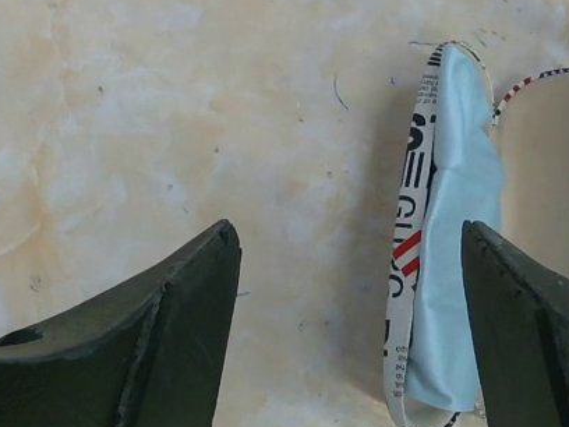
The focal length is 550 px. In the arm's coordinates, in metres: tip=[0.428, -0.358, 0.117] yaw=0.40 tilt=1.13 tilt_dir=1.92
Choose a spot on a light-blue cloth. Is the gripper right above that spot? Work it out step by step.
Light-blue cloth: pixel (469, 179)
Going straight down, the gripper lands at: (331, 265)
Gap right in the picture ≈ 0.050 m
Gap up in the picture ≈ 0.029 m
Picture right, in the arm's axes = (cos(yaw), sin(yaw)) = (cos(0.40), sin(0.40)) = (0.921, 0.389)
Picture up, in the arm's axes = (-sin(yaw), cos(yaw)) = (-0.389, 0.921)
Move = gap right · picture right + gap up · picture up = 0.050 · (0.921, 0.389) + 0.029 · (-0.389, 0.921) = (0.035, 0.046) m
Goal = tip + move = (0.428, -0.358) + (0.035, 0.046) = (0.463, -0.312) m
Length of the move = √(0.035² + 0.046²) = 0.058 m
Lined up (within 0.02 m)? 0.058 ≥ 0.02, so no
